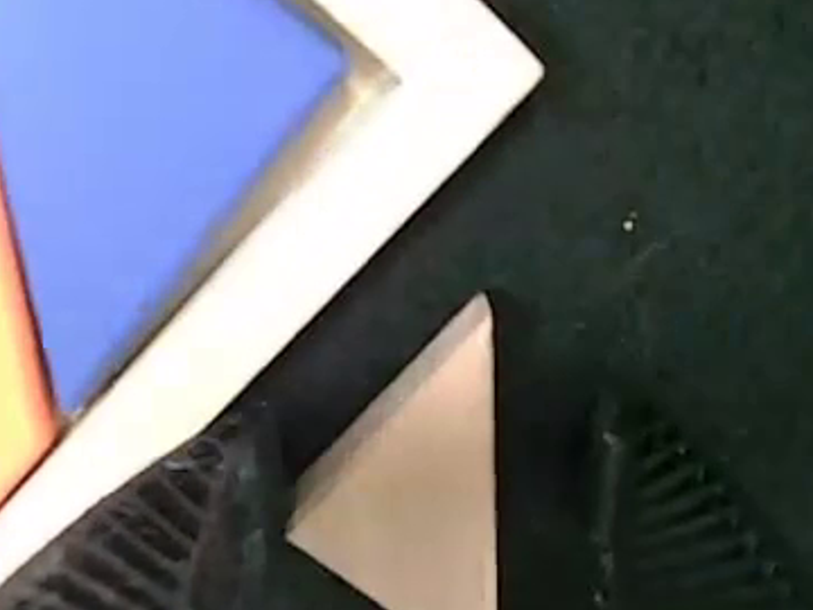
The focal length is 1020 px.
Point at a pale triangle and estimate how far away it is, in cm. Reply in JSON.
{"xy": [425, 511], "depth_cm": 12.2}
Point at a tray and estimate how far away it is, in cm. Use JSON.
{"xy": [436, 50], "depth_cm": 10.0}
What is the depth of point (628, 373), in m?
0.120
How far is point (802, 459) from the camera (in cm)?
12.5
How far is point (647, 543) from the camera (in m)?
0.100
